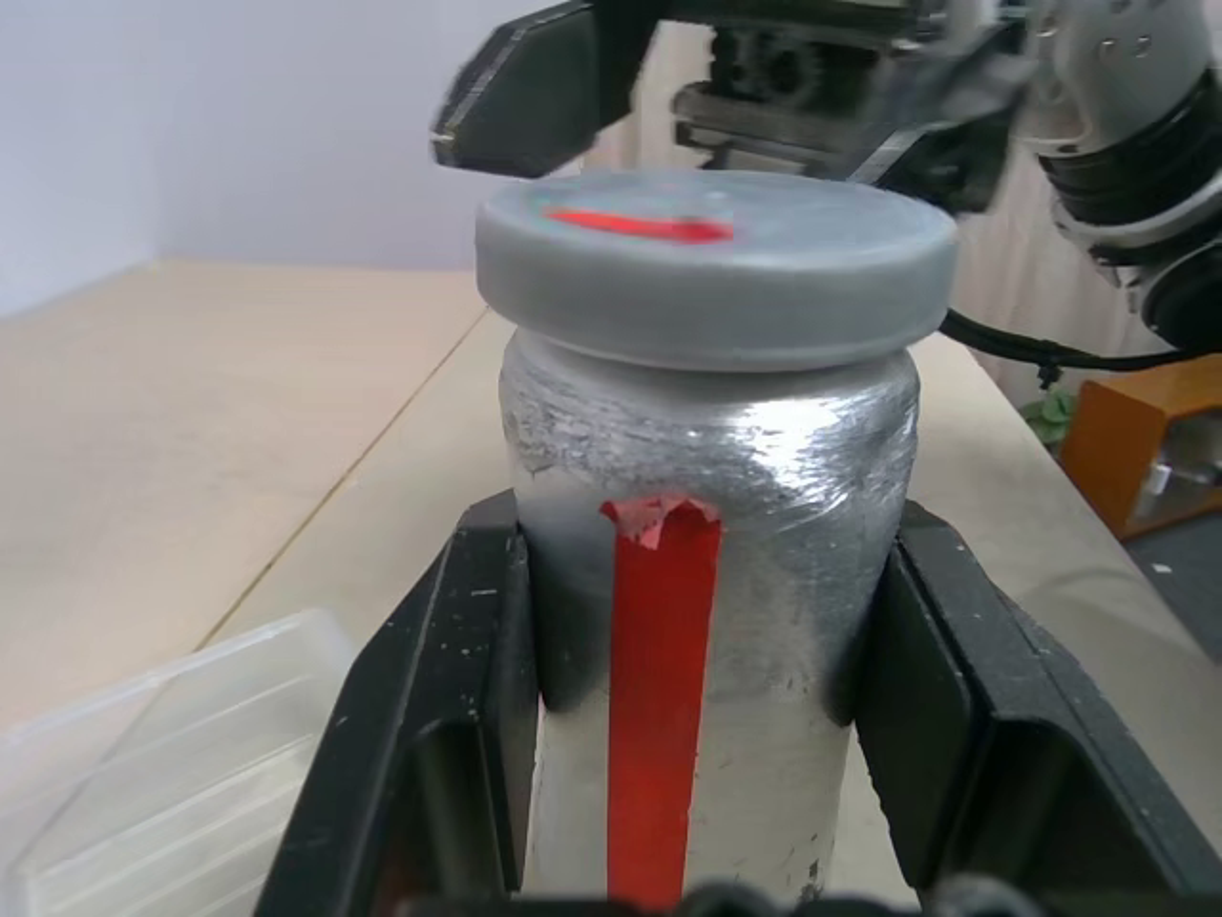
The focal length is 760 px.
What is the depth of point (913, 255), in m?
0.062
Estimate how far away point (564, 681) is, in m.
0.082
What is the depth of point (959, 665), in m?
0.065
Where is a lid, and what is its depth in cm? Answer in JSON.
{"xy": [749, 272], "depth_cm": 5.8}
